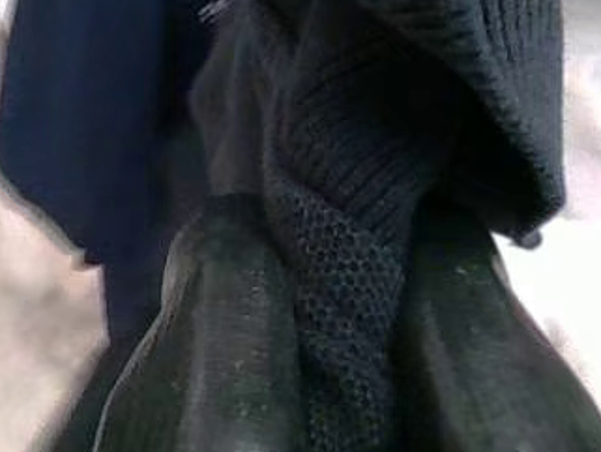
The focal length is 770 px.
Camera distance of the black knit garment seen at (414,10), in millimeters?
about 61 millimeters
Compare the depth of pixel (81,246) and pixel (326,96). Which is farther?
pixel (81,246)
Find the distance between pixel (326,96) and the black knit garment seen at (414,10). In millimeters, please.
about 12 millimeters
Are the camera and pixel (407,385) separated by more than 51 millimeters? True or false?
true
what depth is pixel (334,374) at
In millimeters, please.
about 64 millimeters
Need depth of pixel (343,359) from the camera. In millimeters, please.
about 65 millimeters
Give me the depth of pixel (519,150). In millimeters, please.
about 70 millimeters
What's the distance to pixel (418,197) from the camera position, in millimeters?
about 70 millimeters
